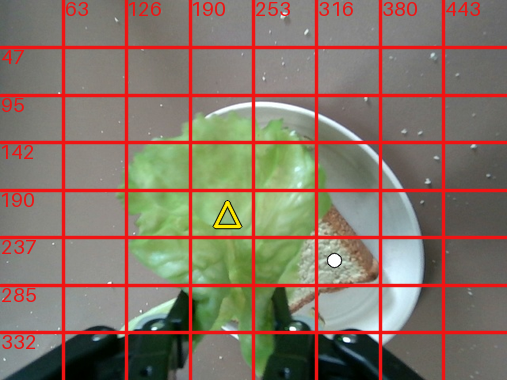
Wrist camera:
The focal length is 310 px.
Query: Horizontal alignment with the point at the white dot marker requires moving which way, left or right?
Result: right
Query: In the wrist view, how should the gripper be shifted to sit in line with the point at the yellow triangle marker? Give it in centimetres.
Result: 0.2 to the left / 5.3 up
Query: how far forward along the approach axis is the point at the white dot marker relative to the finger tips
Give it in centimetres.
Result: 3.9
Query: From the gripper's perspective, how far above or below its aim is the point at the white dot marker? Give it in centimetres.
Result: 0.9 up
